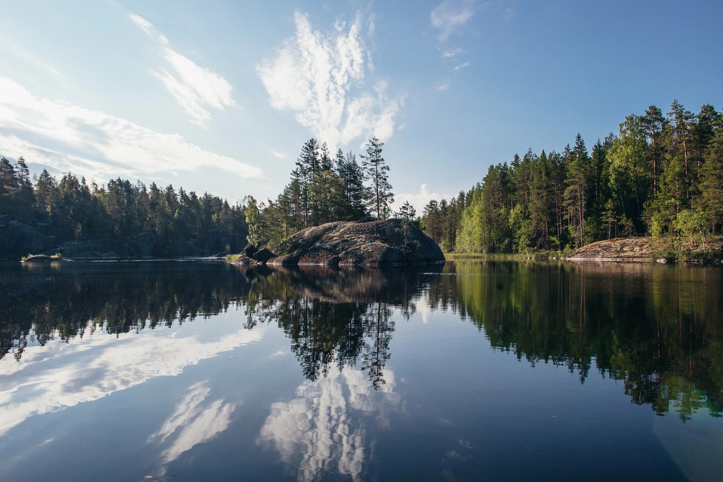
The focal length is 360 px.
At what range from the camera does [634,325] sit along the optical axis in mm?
12875

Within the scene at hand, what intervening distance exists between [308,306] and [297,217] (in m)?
58.9

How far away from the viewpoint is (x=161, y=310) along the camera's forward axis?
17.3 m

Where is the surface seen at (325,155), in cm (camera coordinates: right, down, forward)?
(-738, -1767, 7325)

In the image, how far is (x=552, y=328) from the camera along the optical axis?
12.7m

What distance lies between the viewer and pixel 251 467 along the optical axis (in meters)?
4.71

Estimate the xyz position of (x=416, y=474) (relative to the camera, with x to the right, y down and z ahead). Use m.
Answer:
(0.70, 2.97, 4.52)

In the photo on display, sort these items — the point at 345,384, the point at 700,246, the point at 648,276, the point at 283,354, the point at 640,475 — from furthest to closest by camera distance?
the point at 700,246 → the point at 648,276 → the point at 283,354 → the point at 345,384 → the point at 640,475

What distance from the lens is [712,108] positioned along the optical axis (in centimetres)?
6328

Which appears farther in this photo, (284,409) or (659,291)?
(659,291)

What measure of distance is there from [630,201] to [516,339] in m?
77.0

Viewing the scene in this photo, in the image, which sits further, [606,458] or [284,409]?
[284,409]

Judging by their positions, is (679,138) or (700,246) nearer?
(700,246)

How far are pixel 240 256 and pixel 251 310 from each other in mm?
60430

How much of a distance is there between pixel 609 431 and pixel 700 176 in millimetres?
71182

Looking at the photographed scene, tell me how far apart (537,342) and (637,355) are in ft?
8.11

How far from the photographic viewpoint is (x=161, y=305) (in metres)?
18.5

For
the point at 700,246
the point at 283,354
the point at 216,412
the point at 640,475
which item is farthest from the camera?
the point at 700,246

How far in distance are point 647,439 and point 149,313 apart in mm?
17824

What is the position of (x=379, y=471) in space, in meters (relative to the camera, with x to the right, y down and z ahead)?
(0.23, 2.98, 4.59)

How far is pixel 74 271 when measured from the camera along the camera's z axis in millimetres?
42750

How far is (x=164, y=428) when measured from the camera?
19.3ft

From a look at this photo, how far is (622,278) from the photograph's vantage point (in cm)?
2909
